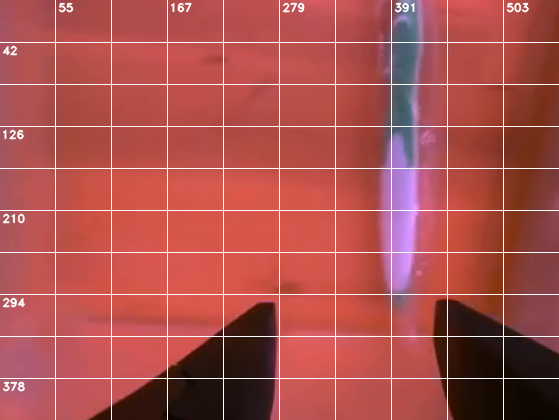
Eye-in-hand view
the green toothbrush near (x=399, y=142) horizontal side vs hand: right
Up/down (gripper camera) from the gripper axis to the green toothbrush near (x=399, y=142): up
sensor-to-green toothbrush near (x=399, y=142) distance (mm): 183
